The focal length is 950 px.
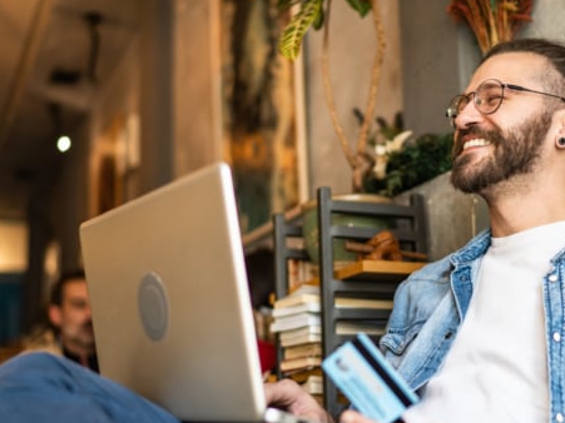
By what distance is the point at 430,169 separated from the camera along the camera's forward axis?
2.74m

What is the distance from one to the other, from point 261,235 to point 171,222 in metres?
2.99

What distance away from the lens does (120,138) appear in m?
7.48

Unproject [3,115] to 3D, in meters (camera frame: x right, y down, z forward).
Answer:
(-2.79, -0.96, 9.66)

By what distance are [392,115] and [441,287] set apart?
1.51 m

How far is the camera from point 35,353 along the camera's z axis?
4.37 feet

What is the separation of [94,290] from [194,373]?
0.38 meters

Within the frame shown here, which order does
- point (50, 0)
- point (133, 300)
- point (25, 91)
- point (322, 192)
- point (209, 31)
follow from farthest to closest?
point (25, 91) > point (50, 0) > point (209, 31) > point (322, 192) > point (133, 300)

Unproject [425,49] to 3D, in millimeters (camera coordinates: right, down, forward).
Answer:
(439, -499, 2914)

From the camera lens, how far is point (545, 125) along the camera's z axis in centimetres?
200

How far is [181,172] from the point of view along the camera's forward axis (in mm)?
6120

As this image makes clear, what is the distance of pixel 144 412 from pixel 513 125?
1024 mm

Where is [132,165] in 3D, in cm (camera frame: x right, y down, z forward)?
(-110, -33, 701)

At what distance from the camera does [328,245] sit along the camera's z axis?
104 inches

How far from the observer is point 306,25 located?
295cm

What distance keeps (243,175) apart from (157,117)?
1687mm

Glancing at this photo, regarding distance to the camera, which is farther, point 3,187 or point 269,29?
point 3,187

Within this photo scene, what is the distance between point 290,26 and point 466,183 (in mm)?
1175

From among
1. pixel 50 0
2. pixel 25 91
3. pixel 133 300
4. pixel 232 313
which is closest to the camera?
pixel 232 313

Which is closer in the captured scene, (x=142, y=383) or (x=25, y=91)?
(x=142, y=383)

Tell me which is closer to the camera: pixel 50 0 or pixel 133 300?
pixel 133 300

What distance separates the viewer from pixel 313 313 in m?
2.69

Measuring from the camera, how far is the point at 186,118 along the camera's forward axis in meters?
6.00
